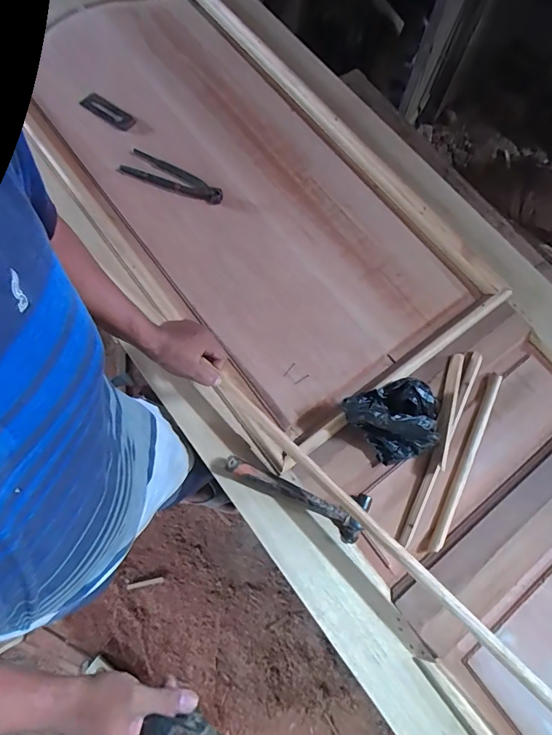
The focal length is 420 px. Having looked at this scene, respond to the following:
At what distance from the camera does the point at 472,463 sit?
74.7 centimetres

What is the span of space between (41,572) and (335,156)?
973 millimetres

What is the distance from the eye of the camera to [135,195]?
0.906m

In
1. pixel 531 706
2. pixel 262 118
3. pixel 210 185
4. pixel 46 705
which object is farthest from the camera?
pixel 262 118

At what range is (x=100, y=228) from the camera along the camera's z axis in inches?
33.23

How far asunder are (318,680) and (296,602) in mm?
232

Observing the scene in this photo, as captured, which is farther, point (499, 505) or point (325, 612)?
point (499, 505)

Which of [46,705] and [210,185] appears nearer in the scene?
[46,705]

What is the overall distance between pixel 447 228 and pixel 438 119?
59.65 inches

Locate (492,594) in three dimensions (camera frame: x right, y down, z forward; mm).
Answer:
(349, 366, 680)

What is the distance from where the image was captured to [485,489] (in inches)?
28.91

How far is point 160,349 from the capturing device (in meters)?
0.637

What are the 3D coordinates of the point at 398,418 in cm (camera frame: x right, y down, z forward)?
(19.1, 8.0, 65.5)

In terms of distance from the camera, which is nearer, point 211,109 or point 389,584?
point 389,584

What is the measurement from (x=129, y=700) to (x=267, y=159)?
3.219 ft

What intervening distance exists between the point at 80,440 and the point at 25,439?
0.191ft

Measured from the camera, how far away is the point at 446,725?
0.620m

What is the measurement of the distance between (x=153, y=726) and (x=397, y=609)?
15.08 inches

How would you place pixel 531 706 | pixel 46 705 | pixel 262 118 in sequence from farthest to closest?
pixel 262 118, pixel 531 706, pixel 46 705

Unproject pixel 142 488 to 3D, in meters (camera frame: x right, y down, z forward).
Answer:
(-0.187, 0.170, 0.590)

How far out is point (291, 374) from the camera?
2.551 feet

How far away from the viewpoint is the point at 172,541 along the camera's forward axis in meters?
1.443

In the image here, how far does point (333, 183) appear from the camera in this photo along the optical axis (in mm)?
938
